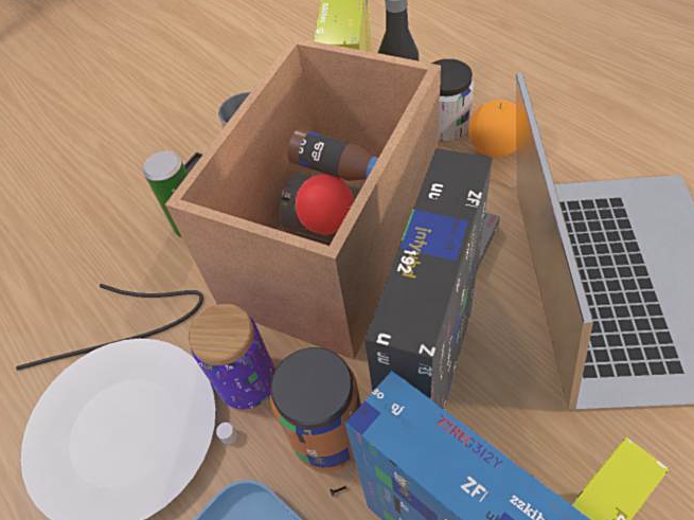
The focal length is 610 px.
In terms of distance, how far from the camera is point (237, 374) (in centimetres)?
65.8

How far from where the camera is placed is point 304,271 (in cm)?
63.1

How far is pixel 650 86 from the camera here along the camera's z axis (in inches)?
39.06

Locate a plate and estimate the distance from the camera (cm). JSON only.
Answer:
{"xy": [118, 435], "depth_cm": 72.9}

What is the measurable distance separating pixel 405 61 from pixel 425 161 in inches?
5.11

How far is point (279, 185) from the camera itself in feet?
2.81

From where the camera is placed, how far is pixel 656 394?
0.69 metres

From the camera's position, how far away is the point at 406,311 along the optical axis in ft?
1.55

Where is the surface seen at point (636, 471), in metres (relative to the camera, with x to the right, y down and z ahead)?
(0.229, 0.168, 0.491)

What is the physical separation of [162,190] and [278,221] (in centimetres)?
16.9

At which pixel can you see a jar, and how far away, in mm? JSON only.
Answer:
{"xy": [316, 406], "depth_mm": 580}

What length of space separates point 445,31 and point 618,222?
508 mm

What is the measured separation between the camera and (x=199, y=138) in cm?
102.4

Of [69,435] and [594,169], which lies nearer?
[69,435]

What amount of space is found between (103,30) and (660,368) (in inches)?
46.00

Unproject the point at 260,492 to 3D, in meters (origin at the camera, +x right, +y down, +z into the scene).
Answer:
(-0.097, 0.259, 0.677)

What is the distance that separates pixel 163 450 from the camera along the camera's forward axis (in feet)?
2.34

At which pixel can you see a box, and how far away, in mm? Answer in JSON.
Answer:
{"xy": [432, 279], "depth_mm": 486}

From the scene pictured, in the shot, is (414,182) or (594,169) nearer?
(414,182)
